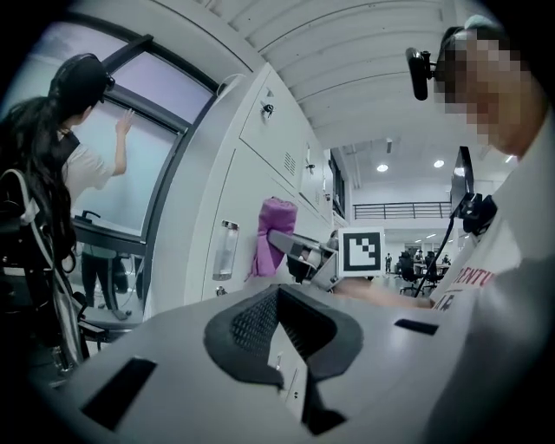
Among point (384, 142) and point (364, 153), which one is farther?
point (364, 153)

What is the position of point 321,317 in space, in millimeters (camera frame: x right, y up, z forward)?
(24, -54, 61)

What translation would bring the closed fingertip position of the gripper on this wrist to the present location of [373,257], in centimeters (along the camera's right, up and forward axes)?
(11.9, 0.4, 3.9)

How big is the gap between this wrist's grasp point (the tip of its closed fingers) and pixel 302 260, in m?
0.096

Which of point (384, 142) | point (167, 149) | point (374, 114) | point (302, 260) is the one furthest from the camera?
point (384, 142)

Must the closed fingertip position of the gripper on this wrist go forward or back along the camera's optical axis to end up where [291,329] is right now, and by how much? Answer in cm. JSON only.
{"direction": "back", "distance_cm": 2.7}

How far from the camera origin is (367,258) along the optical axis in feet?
0.496

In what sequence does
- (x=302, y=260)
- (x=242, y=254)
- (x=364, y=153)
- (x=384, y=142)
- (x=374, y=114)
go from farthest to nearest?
(x=364, y=153) > (x=384, y=142) > (x=374, y=114) > (x=242, y=254) > (x=302, y=260)

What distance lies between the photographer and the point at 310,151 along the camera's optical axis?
23.67 inches

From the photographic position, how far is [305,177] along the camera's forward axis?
535 millimetres

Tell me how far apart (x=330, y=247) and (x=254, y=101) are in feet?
1.327

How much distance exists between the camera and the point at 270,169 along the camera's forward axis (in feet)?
1.119

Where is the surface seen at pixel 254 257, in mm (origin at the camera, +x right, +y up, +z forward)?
(-53, -82, 290)

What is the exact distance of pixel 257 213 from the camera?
30.1 centimetres

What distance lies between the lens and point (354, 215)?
6.250 m

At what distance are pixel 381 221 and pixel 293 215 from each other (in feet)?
24.091

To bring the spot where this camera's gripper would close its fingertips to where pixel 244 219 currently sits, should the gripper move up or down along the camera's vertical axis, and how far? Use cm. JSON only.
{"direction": "up", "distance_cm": 5.6}

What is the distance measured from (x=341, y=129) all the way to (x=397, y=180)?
639.5 centimetres

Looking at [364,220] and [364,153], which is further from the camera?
[364,220]

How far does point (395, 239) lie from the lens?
557.4cm

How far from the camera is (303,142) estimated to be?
1.764 ft

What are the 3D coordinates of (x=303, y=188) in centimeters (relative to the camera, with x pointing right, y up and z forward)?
(10.6, 13.3, 51.8)

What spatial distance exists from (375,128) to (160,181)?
2.217 meters

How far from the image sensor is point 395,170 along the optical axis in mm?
4580

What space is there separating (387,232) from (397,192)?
7.001 ft

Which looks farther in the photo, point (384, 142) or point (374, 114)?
point (384, 142)

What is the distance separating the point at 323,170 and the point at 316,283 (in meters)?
0.791
